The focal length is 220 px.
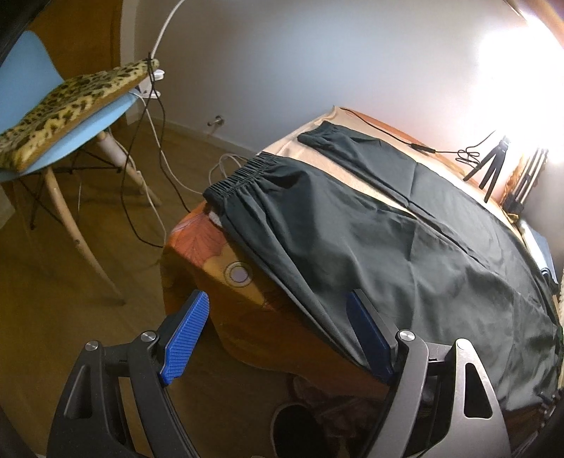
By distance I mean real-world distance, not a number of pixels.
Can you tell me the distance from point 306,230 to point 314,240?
0.037 feet

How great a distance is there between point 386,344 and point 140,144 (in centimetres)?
112.5

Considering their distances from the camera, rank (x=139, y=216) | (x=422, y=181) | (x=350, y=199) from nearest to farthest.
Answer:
(x=350, y=199)
(x=422, y=181)
(x=139, y=216)

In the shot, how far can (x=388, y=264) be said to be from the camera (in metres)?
0.175

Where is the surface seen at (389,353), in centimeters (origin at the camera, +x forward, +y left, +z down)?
(6.1, -3.9, 4.2)

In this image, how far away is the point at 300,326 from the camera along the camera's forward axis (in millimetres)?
146

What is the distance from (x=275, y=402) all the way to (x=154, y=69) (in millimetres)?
717

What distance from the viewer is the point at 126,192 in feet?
2.039

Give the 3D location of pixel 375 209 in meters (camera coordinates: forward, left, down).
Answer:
(0.218, -0.105, -0.027)

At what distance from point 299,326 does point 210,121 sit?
2.986 ft

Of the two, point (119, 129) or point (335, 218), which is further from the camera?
point (119, 129)

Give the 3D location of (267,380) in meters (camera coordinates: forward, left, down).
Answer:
(0.388, 0.025, 0.312)

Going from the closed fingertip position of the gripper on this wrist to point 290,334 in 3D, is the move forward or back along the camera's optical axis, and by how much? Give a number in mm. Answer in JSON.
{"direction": "forward", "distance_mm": 35}

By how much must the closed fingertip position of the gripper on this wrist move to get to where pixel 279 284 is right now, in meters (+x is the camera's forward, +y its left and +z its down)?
(0.017, -0.001, 0.000)

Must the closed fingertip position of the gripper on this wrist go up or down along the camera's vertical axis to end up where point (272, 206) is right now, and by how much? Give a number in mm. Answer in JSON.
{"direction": "up", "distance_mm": 60}

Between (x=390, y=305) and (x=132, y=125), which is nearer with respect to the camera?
(x=390, y=305)

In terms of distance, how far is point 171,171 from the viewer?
71.6cm

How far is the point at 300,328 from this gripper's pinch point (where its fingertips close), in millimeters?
41

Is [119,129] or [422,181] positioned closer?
[422,181]

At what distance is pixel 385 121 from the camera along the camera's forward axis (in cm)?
50.3

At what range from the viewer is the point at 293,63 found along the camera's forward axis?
50.2 cm

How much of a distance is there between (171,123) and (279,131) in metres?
0.616

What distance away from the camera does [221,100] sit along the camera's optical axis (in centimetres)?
70.5

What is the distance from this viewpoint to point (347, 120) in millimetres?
429

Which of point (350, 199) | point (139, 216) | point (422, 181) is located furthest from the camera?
point (139, 216)

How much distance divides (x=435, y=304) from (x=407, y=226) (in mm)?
87

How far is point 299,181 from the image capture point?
208 millimetres
